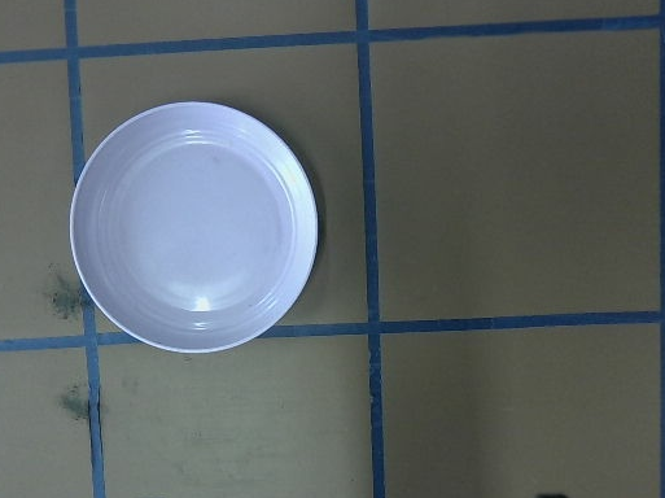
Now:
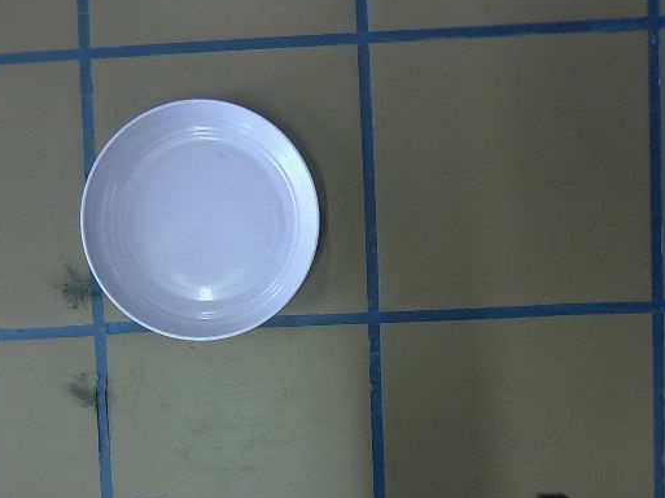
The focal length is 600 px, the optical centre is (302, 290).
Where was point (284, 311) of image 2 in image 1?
[282, 322]
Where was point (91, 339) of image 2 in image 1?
[82, 350]
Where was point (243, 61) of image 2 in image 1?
[237, 61]
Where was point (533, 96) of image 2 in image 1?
[540, 98]
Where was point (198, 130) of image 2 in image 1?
[191, 133]
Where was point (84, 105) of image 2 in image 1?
[73, 107]
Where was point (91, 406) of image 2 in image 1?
[83, 419]
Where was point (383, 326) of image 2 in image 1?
[383, 336]
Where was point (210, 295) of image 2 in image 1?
[205, 305]
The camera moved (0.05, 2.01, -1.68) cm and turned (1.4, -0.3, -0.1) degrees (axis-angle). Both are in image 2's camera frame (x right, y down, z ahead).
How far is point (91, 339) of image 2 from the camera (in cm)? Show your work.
Match in image 1: (82, 350)
Lens distortion: small
Corrected for the turn = (82, 350) rotated by (-1.4, 0.3, 0.1) degrees = (85, 364)
Parallax in y = 364 - 339 = 25 px
Pixels from centre = 364 - 290 = 74 px
Depth = (focal length * move down - pixels from centre * move ahead) / parallax = (600 * 2.01 - 74 * (-1.68)) / 25 = (1206 - (-124.32)) / 25 = 1330.32 / 25 = 53.2 cm
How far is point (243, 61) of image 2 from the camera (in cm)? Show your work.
Match in image 1: (237, 61)
Lens distortion: small
Corrected for the turn = (237, 61) rotated by (-1.4, 0.3, 0.1) degrees = (241, 78)
Parallax in y = 78 - 61 = 17 px
Pixels from centre = 78 - 290 = -212 px
Depth = (focal length * move down - pixels from centre * move ahead) / parallax = (600 * 2.01 - (-212) * (-1.68)) / 17 = (1206 - 356.16) / 17 = 849.84 / 17 = 50.0 cm
